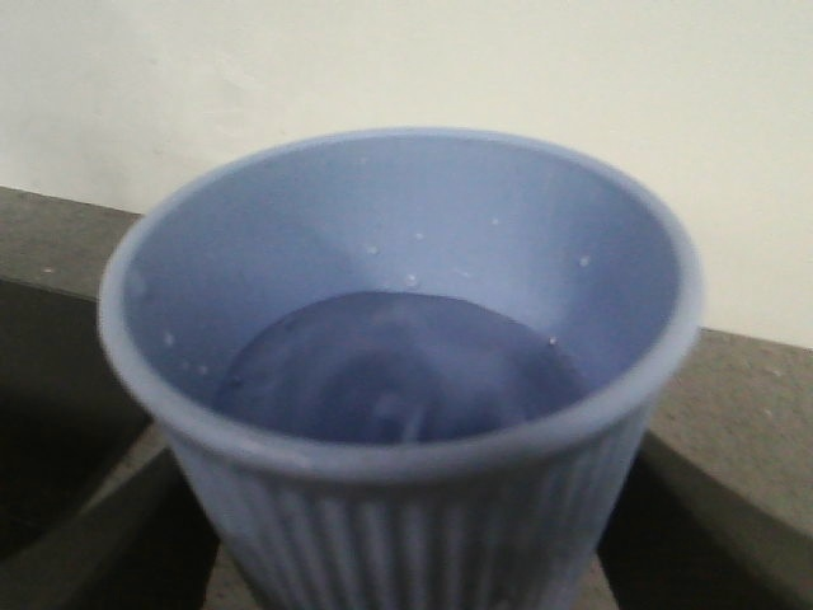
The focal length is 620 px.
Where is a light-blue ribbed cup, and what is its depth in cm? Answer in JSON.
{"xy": [537, 234], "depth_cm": 11.9}
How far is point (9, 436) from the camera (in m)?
0.265
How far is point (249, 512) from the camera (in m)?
0.069
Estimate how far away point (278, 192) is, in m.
0.117
